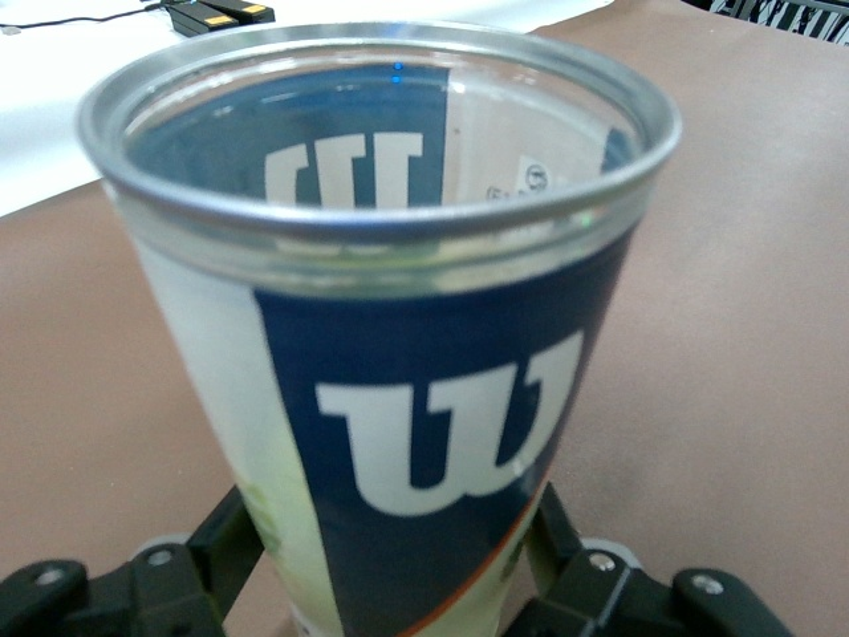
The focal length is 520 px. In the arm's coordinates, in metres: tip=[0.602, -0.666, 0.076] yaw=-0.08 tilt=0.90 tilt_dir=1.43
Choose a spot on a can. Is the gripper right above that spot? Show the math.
Can: pixel (399, 332)
Spot straight below the gripper: (392, 600)
Offset right in the image ≈ -0.001 m
Offset up in the image ≈ -0.023 m (measured in the arm's xy plane; from this camera angle, the point appears above the landing spot)
Image right, in the arm's axes = (cos(yaw), sin(yaw)) = (cos(-0.08), sin(-0.08)) = (0.997, -0.080)
Image up, in the arm's axes = (-sin(yaw), cos(yaw)) = (0.080, 0.997)
Move = offset right × image right + offset up × image up = -0.001 × (0.997, -0.080) + (-0.023) × (0.080, 0.997) = (-0.003, -0.023) m
New position = tip + move = (0.602, -0.666) + (-0.003, -0.023) = (0.599, -0.689) m
Distance to move = √((-0.003)² + (-0.023)²) = 0.023 m
Lined up (within 0.02 m)? 0.023 ≥ 0.02, so no
